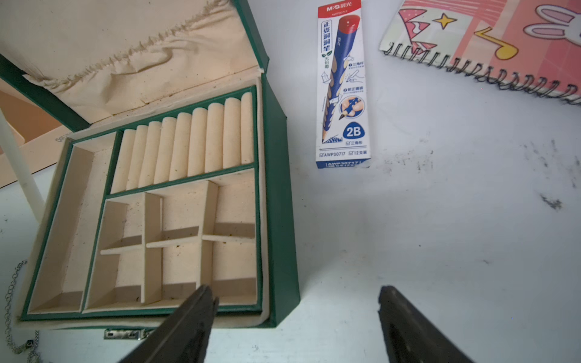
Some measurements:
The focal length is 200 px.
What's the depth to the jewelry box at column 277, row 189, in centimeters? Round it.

I'd say 16 cm.

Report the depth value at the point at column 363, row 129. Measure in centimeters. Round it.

Roughly 18 cm from the viewpoint.

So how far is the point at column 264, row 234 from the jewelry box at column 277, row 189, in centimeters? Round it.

4 cm

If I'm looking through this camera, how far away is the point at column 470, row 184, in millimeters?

It's about 160 mm away.

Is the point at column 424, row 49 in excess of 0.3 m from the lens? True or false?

false

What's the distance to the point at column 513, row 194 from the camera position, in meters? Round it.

Its depth is about 0.15 m.

